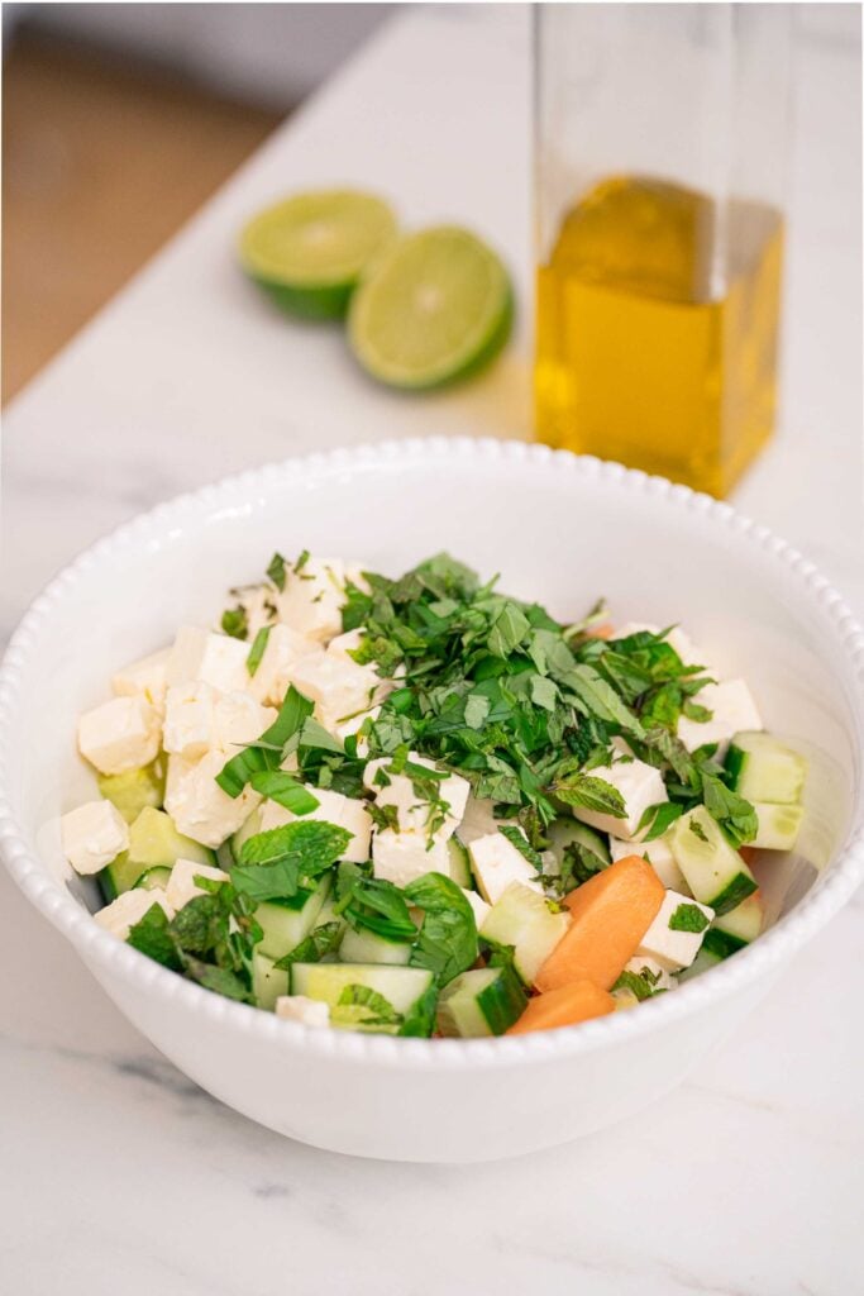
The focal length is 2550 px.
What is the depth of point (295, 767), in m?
0.572
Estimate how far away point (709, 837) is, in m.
0.573
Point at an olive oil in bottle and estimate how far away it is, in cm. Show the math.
Position in the image: (659, 332)
Edges: (652, 179), (664, 475)
Size in pixels = √((664 − 652)² + (475 − 179)²) = 296 px
Actual size ≈ 8.3 cm
Distance from the camera = focal length × actual size ÷ size in pixels = 2550 × 8.3 ÷ 296 = 71.5 cm
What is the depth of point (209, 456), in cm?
76.3
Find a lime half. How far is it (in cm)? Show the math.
Position in the image: (430, 310)
Edges: (363, 367), (495, 256)
Size in pixels = √((495 − 363)² + (367 − 256)²) = 172 px
Actual size ≈ 5.3 cm
Distance from the camera = focal length × actual size ÷ size in pixels = 2550 × 5.3 ÷ 172 = 78.6 cm
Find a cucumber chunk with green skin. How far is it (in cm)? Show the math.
Position in the image: (377, 981)
Edges: (290, 977), (433, 1008)
Size in pixels = √((433 − 290)² + (1008 − 977)²) = 146 px
Actual size ≈ 3.0 cm
Distance from the camera = focal length × actual size ÷ size in pixels = 2550 × 3.0 ÷ 146 = 52.4 cm
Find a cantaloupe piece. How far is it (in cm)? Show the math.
Position in the image: (604, 925)
Edges: (555, 989), (649, 865)
Size in pixels = √((649 − 555)² + (989 − 865)²) = 156 px
Actual size ≈ 3.4 cm
Distance from the camera = focal length × actual size ÷ size in pixels = 2550 × 3.4 ÷ 156 = 55.6 cm
